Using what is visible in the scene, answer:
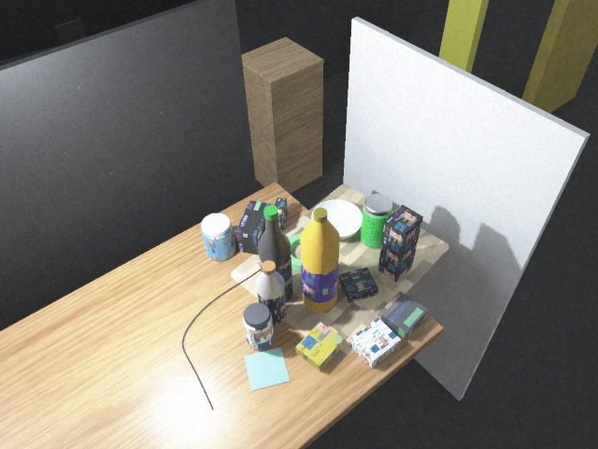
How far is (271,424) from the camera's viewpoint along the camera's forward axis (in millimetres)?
1094

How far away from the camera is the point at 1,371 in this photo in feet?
3.912

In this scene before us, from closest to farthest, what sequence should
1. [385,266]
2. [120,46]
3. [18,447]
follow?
[18,447] < [120,46] < [385,266]

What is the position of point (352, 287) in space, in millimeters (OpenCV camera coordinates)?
(136, 160, 1296)

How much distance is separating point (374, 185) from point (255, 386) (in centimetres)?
84.5

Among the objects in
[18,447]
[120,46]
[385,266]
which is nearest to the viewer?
[18,447]

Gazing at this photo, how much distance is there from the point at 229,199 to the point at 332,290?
0.641m

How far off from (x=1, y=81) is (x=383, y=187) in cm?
111.1

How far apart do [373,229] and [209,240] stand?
43.0 cm

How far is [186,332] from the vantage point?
124.7 cm

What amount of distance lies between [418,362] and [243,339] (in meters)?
1.092

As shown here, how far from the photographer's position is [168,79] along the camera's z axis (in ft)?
4.337

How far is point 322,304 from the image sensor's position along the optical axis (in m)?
1.258

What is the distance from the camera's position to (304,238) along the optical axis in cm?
112.5

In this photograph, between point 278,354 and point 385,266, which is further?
point 385,266

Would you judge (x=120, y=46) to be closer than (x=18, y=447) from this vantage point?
No

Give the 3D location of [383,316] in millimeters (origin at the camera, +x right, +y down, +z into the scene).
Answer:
(204, 222, 1233)

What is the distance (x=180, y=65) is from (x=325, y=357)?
0.813 m

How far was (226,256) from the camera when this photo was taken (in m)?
1.388

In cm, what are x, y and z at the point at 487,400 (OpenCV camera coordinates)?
(72.6, 67.9, 197.2)

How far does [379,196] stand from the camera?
1.348 m

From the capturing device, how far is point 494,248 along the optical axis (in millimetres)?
1416

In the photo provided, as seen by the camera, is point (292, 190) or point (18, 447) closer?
point (18, 447)
